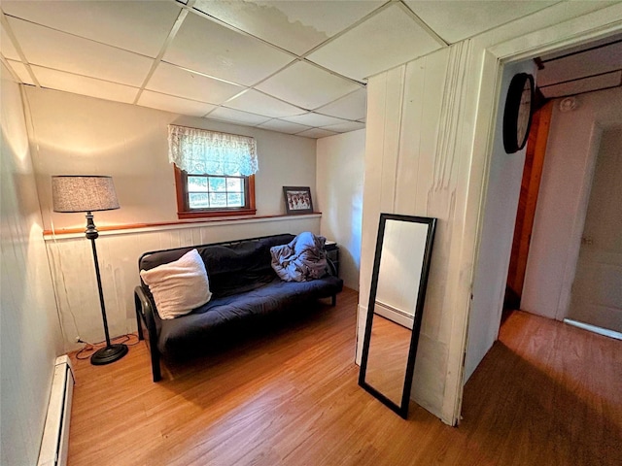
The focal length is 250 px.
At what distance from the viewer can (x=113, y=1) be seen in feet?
3.47

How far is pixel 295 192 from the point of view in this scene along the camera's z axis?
3713mm

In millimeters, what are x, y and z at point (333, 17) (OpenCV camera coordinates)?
(104, -978, 1151)

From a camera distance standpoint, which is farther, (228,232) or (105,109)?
(228,232)

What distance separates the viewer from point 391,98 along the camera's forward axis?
164 centimetres

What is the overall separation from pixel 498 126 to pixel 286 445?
2.19 metres

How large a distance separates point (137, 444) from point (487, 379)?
2373mm

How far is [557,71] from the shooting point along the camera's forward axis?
75.6 inches

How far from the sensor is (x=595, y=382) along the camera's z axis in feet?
6.15

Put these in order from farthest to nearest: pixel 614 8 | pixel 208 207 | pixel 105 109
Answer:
pixel 208 207 → pixel 105 109 → pixel 614 8

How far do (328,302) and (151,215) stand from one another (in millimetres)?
2208

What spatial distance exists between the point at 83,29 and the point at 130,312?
2.26m

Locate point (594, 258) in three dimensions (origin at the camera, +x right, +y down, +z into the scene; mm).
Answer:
(2866, 261, 2564)

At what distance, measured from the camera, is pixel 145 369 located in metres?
2.02

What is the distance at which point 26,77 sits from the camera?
1.76 metres

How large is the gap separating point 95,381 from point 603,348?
4250 mm

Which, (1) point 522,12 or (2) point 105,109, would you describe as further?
(2) point 105,109

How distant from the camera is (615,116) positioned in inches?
89.9

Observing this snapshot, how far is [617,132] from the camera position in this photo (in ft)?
7.73

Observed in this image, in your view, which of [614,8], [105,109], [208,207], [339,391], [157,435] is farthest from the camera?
[208,207]

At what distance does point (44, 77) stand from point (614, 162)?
4792 mm

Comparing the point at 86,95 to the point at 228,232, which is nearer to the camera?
the point at 86,95

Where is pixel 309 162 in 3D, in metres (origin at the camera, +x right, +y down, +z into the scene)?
(-0.02, -1.06, 3.82)
